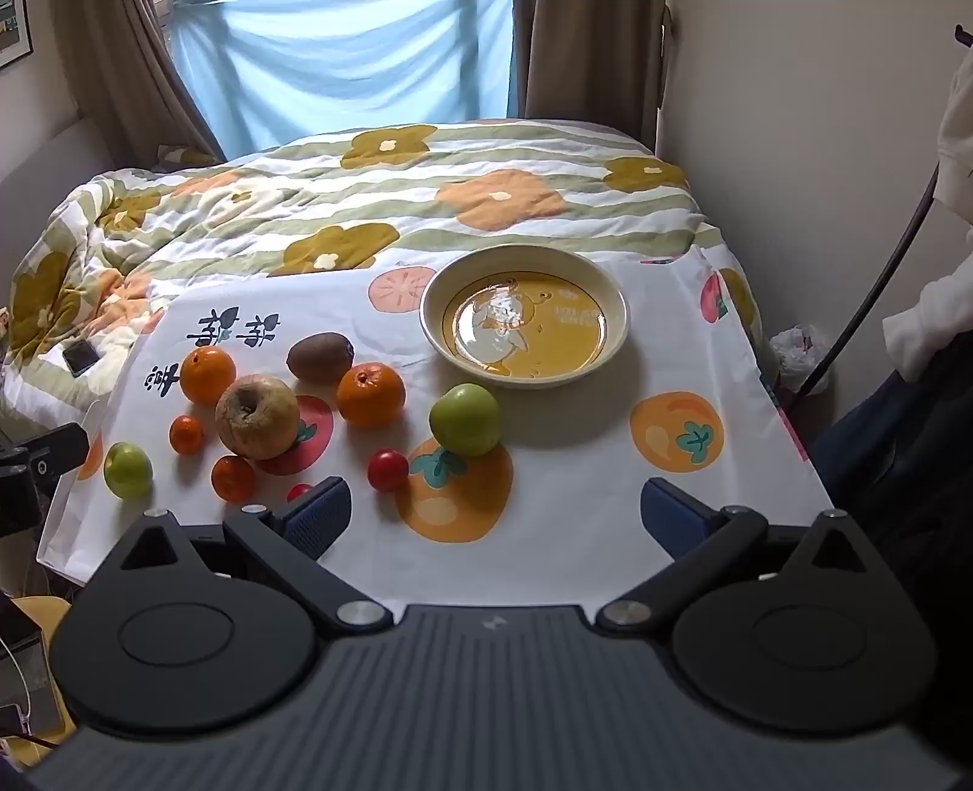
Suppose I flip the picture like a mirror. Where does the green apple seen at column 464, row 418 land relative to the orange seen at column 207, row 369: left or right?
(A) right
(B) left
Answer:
(B) left
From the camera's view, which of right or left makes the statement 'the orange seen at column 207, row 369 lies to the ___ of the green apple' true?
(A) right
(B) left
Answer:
(B) left
